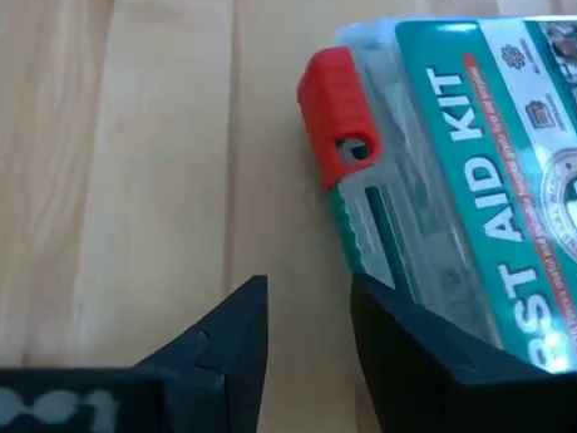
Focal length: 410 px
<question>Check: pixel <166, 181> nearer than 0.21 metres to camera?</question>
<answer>Yes.</answer>
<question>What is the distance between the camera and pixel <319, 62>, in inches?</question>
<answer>4.8</answer>
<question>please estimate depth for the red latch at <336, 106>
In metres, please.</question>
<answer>0.117</answer>
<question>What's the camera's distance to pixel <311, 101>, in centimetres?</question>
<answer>12.5</answer>
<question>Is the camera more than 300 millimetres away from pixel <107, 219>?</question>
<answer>No.</answer>
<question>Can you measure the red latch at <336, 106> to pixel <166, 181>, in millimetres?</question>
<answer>63</answer>
